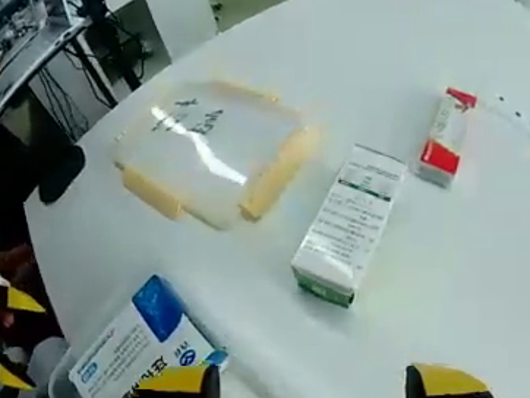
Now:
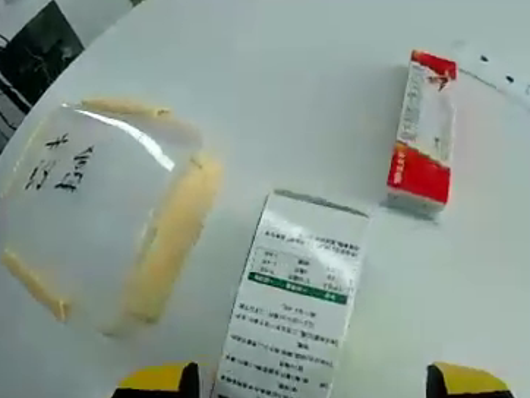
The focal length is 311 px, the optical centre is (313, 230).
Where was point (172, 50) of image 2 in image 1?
[280, 59]
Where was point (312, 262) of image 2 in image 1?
[373, 179]
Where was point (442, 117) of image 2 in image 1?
[460, 129]
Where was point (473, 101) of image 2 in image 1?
[487, 124]
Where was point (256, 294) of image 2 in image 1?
[341, 190]
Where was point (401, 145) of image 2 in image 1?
[431, 140]
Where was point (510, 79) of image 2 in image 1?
[518, 114]
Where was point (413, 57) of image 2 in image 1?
[447, 91]
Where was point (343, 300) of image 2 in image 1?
[388, 199]
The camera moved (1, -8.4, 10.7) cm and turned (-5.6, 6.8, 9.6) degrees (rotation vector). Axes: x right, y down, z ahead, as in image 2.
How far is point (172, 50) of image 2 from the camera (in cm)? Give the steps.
Match in image 1: (280, 59)
Lens distortion: too large to triangulate
Depth by eye ≈ 26.4 cm
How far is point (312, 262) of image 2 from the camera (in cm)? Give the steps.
Match in image 1: (373, 179)
Lens distortion: small
With the camera's turn undone = (373, 179) rotated by (5.6, -6.8, -9.6) degrees = (325, 142)
Disparity in y = 142 − 262 = -120 px
Pixels from centre = 142 − 230 = -88 px
Depth = (focal length × move down − pixels from centre × move ahead) / disparity = (311 × (-8.4) − (-88) × 10.7) / (-120) = (-2612.4 − (-941.6)) / (-120) = -1670.8 / (-120) = 13.9 cm
